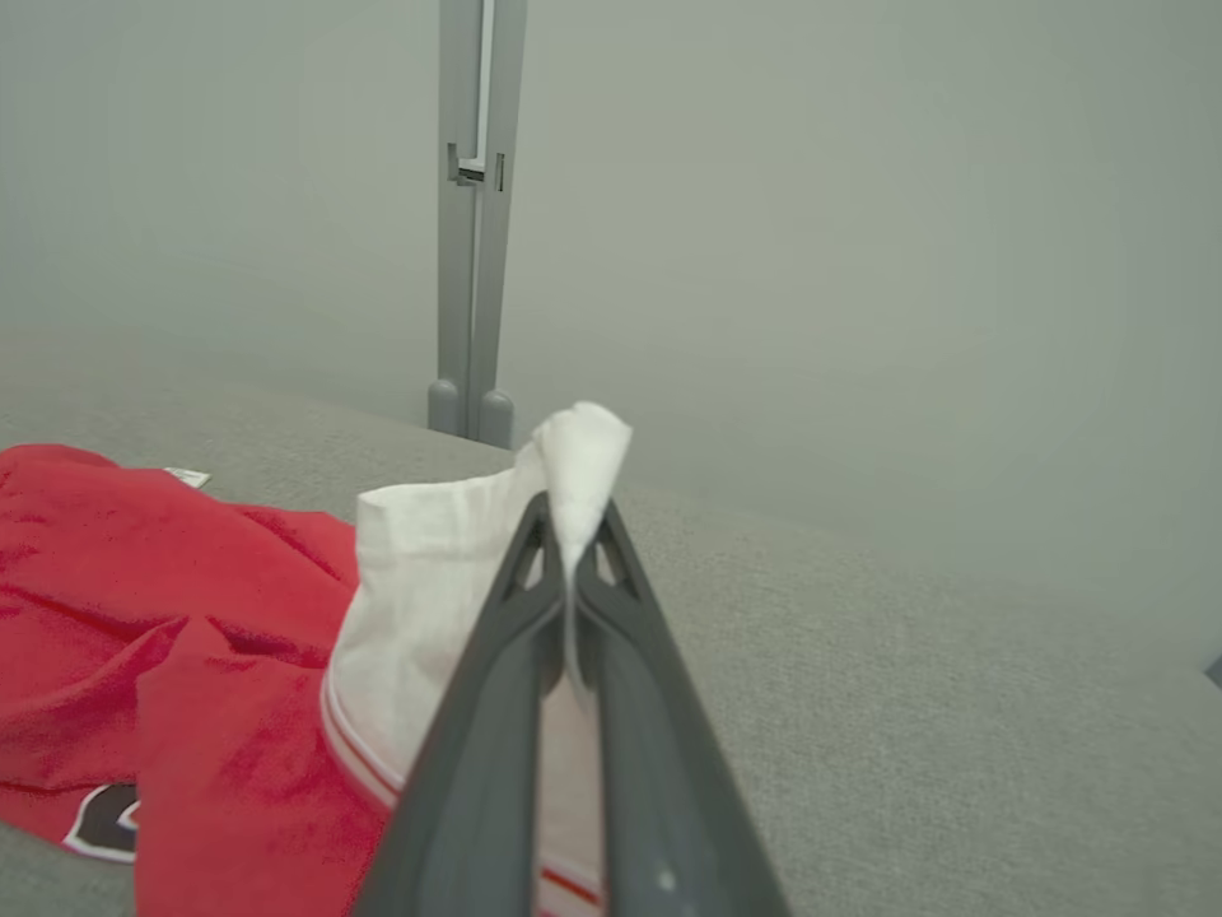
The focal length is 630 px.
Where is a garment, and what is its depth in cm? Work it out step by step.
Position in the image: (59, 653)
Opposite edges: (36, 833), (134, 470)
Size in pixels = √((134 − 36)² + (833 − 470)²) = 376 px
Physical size ≈ 14.7 cm
Distance = focal length × physical size / size in pixels = 630 × 14.7 / 376 = 24.6 cm
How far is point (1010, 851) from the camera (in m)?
0.241
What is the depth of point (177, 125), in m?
0.669
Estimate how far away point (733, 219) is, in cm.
59.2
